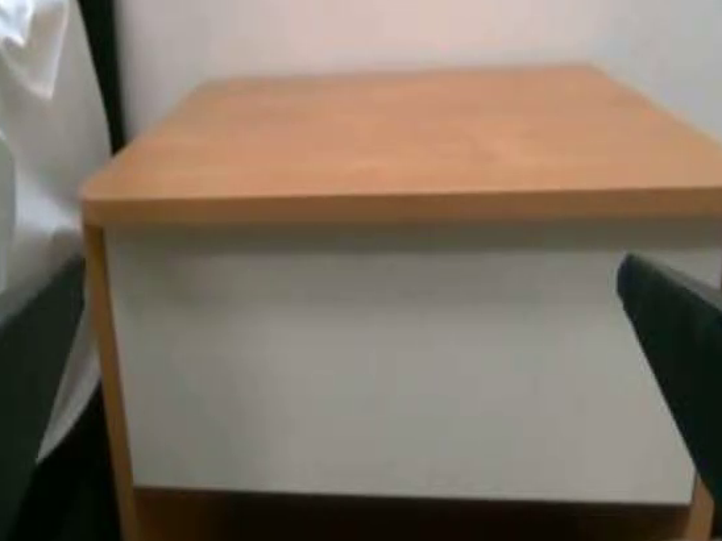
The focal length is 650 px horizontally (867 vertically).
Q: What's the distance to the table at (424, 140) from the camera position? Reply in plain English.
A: Approximately 43.6 centimetres.
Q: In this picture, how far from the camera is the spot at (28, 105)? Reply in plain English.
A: Somewhere near 43.6 centimetres.
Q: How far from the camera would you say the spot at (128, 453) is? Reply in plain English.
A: I'd estimate 42.3 centimetres.
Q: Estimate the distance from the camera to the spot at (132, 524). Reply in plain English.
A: The depth is 43.9 centimetres.
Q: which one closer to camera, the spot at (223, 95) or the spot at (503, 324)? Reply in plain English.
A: It looks like the spot at (503, 324) is nearer.
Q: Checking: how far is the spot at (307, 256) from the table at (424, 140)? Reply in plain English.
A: Just about 11.0 centimetres.
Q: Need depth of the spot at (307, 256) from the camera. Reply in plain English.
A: I'd say 37.8 centimetres.
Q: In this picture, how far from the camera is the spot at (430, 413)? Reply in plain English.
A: Roughly 40.5 centimetres from the viewpoint.
